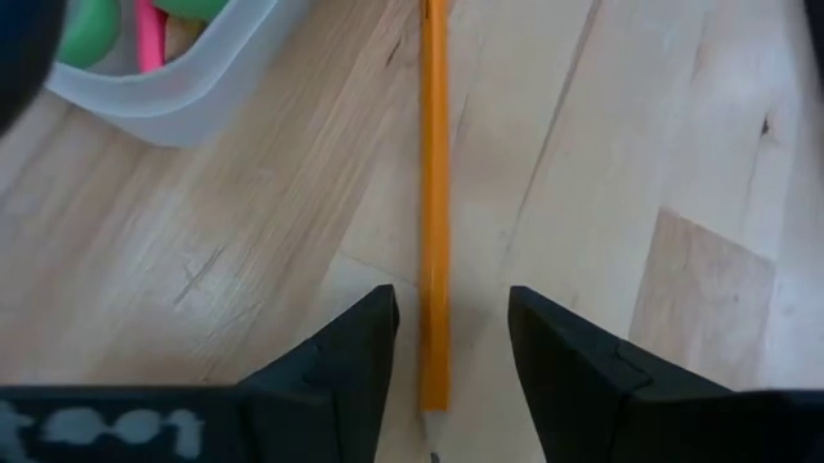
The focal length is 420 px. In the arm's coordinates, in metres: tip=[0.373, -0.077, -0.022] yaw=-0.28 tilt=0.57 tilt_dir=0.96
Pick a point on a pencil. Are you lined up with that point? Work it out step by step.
Pencil: at (430, 272)
Going straight down, the gripper lands at: (453, 308)
Error right in the image: about -0.010 m
Error up in the image: about 0.009 m
Image right, in the arm's axes = (cos(yaw), sin(yaw)) = (cos(-0.28), sin(-0.28)) = (0.961, -0.276)
Image up, in the arm's axes = (-sin(yaw), cos(yaw)) = (0.276, 0.961)
Move = error right * image right + error up * image up = -0.010 * (0.961, -0.276) + 0.009 * (0.276, 0.961) = (-0.007, 0.011) m
New position = tip + move = (0.373, -0.077) + (-0.007, 0.011) = (0.366, -0.066) m
Distance to move = sqrt((-0.007)^2 + 0.011^2) = 0.013 m
Lined up (within 0.02 m)? 0.013 < 0.02, so yes
